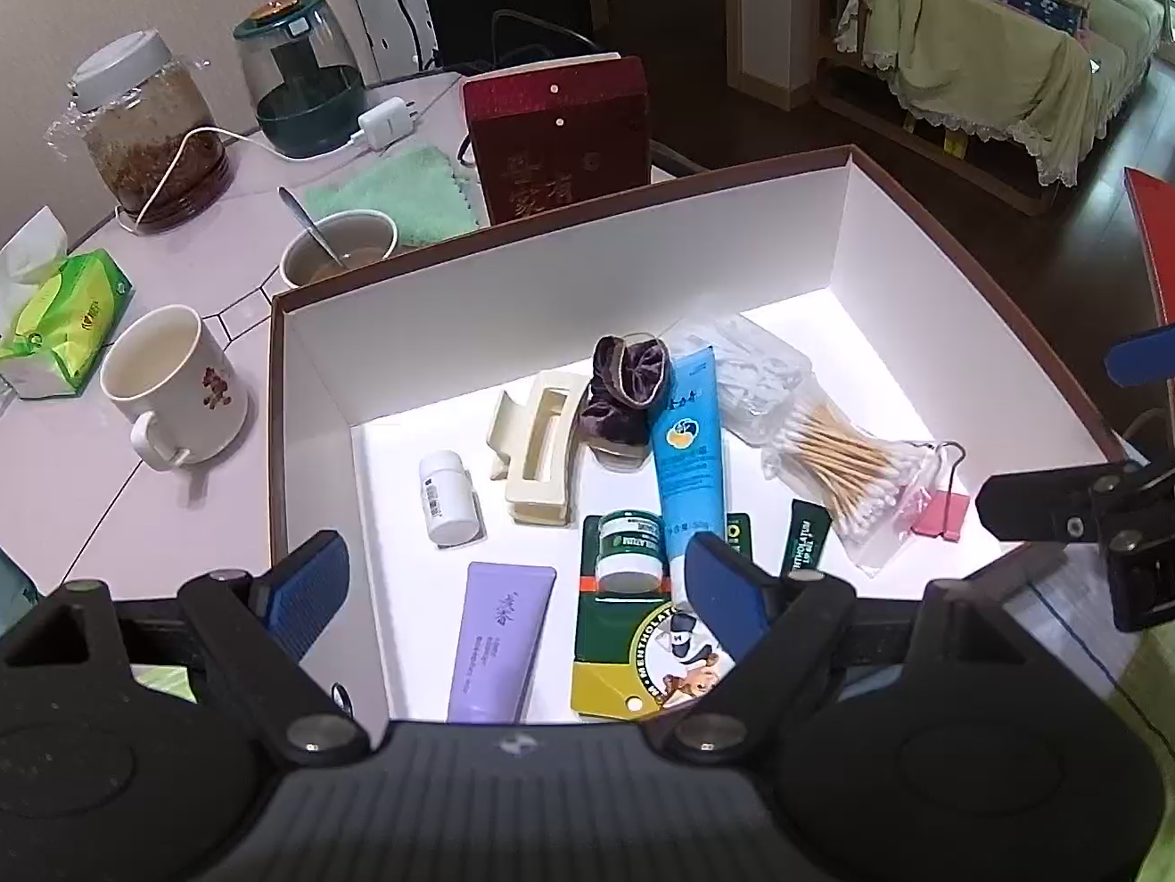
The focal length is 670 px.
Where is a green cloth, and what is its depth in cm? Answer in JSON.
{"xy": [397, 196], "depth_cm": 53.8}
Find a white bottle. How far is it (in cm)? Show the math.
Pixel: (447, 497)
Edges: (435, 452), (459, 545)
Apparent size = √((459 - 435)² + (545 - 452)²) = 96 px
Real size ≈ 5.3 cm
Depth = focal length · real size / apparent size = 670 · 5.3 / 96 = 37.0 cm
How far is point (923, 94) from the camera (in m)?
1.52
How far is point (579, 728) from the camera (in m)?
0.06
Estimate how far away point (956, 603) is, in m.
0.08
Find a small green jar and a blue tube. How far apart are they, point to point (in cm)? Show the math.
Small green jar: pixel (628, 553), depth ≈ 30.2 cm
Blue tube: pixel (686, 455), depth ≈ 33.0 cm
Difference across the image ≈ 5.5 cm
Depth difference = 33.0 - 30.2 = 2.8 cm
Total distance = √(difference across the image² + depth difference²) = √(5.5² + 2.8²) = 6.2 cm
